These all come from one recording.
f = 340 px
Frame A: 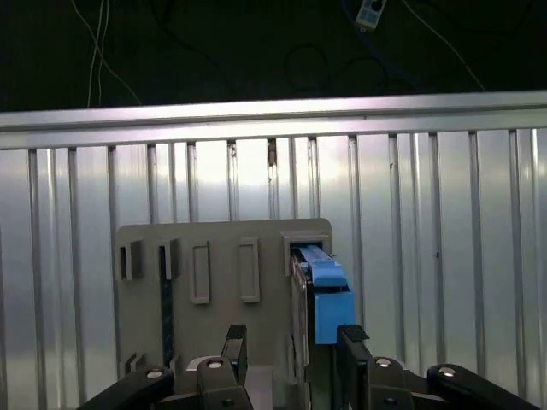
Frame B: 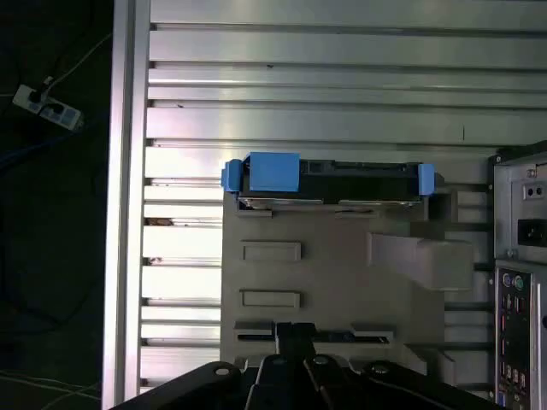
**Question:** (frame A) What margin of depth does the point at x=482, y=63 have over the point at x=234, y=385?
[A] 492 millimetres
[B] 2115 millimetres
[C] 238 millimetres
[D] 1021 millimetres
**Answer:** [D] 1021 millimetres

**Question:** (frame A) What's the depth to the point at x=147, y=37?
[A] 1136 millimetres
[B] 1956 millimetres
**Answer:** [A] 1136 millimetres

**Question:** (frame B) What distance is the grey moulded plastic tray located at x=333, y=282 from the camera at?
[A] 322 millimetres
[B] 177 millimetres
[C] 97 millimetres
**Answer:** [A] 322 millimetres

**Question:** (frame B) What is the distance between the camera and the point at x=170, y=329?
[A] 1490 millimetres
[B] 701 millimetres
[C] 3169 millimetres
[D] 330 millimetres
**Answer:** [D] 330 millimetres

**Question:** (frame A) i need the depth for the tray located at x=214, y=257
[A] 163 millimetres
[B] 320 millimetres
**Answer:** [B] 320 millimetres

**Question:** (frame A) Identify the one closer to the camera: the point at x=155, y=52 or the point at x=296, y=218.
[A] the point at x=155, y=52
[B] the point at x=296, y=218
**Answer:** [B] the point at x=296, y=218

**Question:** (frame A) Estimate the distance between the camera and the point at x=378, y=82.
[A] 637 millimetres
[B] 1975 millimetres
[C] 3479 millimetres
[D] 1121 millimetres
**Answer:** [D] 1121 millimetres

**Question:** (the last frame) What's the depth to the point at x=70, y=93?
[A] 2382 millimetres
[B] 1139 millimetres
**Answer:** [B] 1139 millimetres

